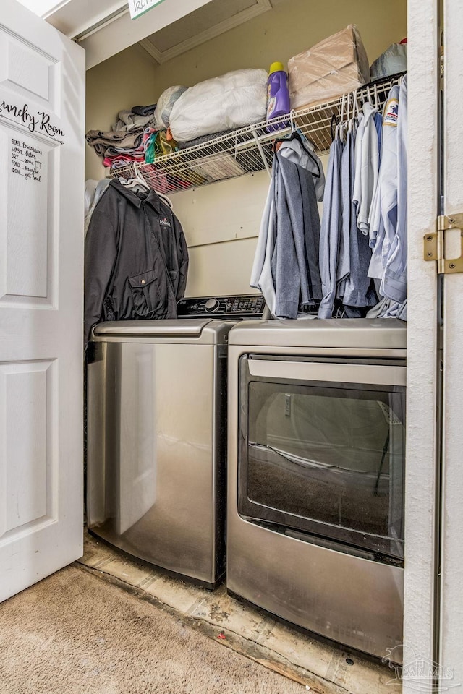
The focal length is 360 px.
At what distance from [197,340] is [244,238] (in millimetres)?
1034

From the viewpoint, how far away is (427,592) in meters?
0.75

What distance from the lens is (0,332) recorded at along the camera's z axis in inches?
46.8

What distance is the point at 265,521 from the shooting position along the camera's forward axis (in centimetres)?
111

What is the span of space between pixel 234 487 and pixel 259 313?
0.81m

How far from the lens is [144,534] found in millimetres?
1348

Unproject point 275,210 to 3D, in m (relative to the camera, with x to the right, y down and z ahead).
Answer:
(0.16, -0.51, 1.34)

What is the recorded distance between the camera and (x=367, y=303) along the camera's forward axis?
1274mm

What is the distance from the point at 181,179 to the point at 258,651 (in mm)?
2149

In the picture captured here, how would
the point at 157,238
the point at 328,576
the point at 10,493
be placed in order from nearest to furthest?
1. the point at 328,576
2. the point at 10,493
3. the point at 157,238

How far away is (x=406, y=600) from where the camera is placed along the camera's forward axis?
2.55 ft

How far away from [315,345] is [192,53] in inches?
89.9

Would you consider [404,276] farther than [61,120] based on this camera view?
No

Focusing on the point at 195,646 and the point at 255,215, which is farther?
the point at 255,215

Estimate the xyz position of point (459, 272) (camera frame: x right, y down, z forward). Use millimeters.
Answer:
(448, -146, 712)

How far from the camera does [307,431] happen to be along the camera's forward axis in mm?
1049

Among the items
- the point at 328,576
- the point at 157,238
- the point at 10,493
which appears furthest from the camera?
the point at 157,238

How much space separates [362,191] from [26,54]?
1.24 m

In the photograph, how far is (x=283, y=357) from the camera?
107cm

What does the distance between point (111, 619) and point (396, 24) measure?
269cm

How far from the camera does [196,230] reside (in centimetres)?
222

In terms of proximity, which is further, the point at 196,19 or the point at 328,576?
the point at 196,19

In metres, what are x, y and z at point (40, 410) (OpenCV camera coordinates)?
(-0.69, 0.23, 1.30)
